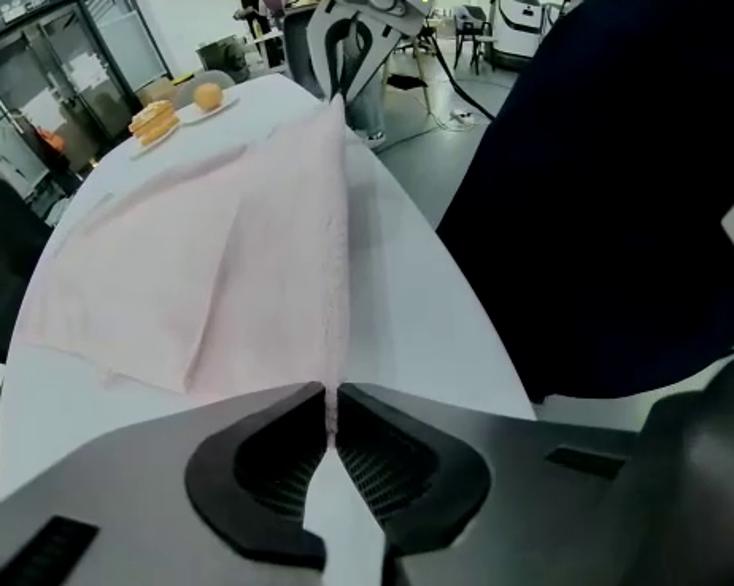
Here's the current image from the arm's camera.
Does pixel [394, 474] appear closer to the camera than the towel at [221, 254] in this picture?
Yes.

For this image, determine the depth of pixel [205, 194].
23 centimetres.

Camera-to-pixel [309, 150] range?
24 centimetres.

